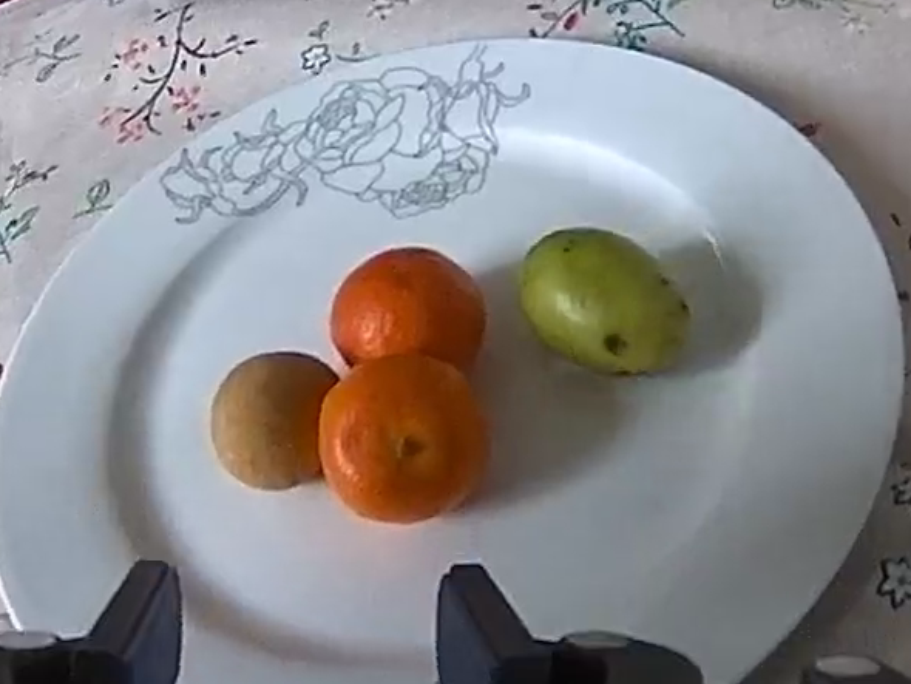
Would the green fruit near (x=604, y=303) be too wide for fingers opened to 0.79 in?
yes
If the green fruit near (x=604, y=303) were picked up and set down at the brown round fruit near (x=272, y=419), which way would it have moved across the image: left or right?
left
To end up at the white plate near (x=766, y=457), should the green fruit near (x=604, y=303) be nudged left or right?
right
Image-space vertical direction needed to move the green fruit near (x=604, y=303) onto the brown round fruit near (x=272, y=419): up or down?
down
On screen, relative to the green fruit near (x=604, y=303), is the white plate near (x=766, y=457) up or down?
down
